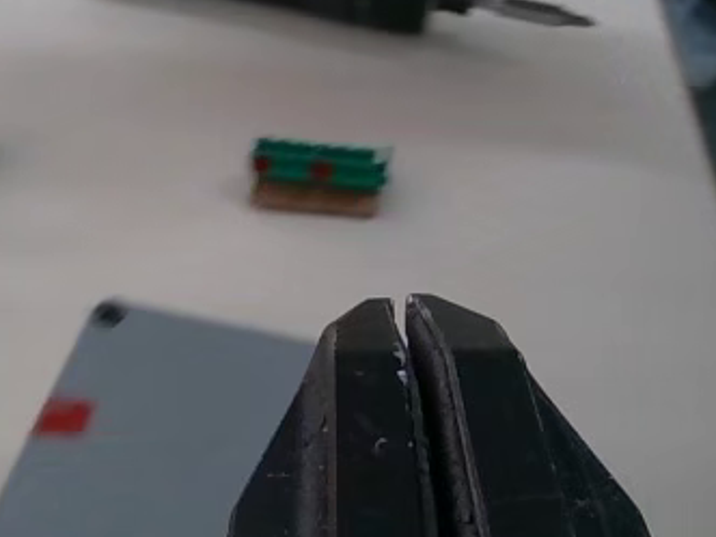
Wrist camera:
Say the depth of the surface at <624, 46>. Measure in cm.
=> 38.4 centimeters.
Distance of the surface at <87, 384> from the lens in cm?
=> 18.4 centimeters.
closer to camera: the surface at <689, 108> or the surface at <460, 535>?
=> The surface at <460, 535>.
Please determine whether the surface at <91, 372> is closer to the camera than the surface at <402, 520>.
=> No.
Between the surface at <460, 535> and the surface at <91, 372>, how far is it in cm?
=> 14.0 centimeters.
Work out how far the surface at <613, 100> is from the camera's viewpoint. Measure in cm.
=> 35.8 centimeters.
